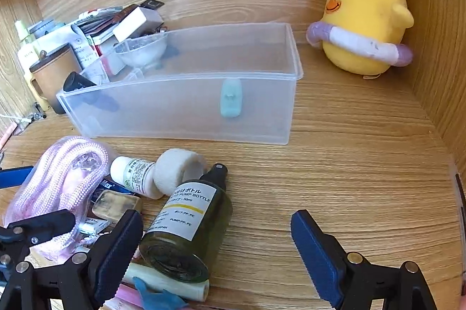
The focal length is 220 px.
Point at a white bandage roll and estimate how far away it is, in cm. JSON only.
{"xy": [177, 166], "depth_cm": 15.1}
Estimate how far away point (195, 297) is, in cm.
10.8
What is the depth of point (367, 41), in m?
0.178
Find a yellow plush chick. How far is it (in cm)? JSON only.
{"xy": [365, 1], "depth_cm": 16.6}
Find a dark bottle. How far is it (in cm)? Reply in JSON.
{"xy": [181, 243], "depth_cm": 9.5}
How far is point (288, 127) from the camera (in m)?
0.179
